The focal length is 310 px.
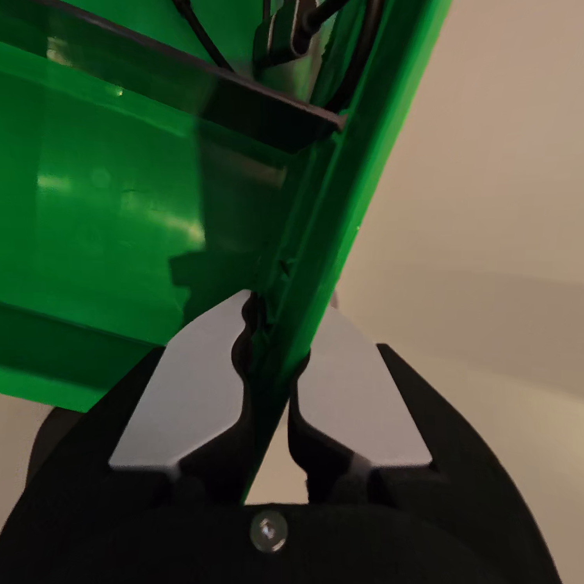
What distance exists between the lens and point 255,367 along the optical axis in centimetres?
12.5

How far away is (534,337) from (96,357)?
26.9 cm

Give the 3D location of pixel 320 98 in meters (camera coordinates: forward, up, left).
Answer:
(0.144, 0.084, -0.011)

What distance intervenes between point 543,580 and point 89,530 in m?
0.073

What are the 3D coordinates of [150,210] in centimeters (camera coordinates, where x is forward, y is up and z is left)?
(16.6, 4.3, 7.6)

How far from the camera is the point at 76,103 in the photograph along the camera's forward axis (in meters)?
0.151

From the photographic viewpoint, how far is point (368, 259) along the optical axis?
0.621 feet

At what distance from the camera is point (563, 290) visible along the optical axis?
208 mm

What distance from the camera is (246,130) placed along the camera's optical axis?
15.1 centimetres

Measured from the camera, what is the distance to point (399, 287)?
196mm

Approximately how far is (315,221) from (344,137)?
0.088 feet

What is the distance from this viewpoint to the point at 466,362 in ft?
0.707

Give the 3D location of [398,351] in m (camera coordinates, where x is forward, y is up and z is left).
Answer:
(0.208, -0.040, -0.068)

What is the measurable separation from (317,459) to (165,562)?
0.036m

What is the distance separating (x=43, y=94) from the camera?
0.487 ft

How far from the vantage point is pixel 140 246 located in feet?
0.557

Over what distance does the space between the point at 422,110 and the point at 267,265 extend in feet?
0.369

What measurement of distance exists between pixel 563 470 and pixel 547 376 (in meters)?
0.093
